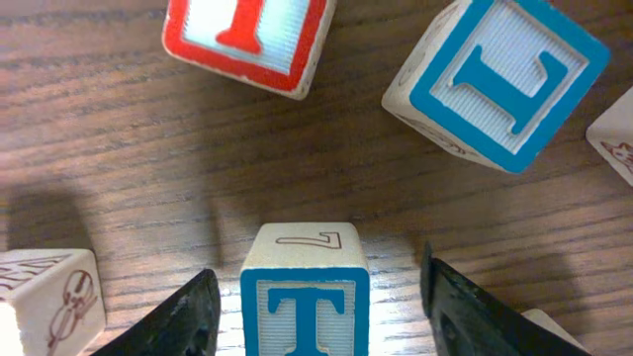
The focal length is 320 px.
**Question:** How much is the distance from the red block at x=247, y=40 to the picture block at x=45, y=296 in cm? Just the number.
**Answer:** 8.7

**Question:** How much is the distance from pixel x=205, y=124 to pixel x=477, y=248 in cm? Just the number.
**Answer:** 9.4

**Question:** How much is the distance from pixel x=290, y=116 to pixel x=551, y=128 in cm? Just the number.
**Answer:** 6.4

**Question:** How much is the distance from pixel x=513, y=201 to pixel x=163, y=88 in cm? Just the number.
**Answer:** 11.2

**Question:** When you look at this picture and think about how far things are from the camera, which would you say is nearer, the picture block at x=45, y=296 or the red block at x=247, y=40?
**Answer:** red block

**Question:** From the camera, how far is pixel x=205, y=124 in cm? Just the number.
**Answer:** 9.7

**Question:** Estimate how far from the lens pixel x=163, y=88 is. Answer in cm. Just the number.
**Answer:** 9.5

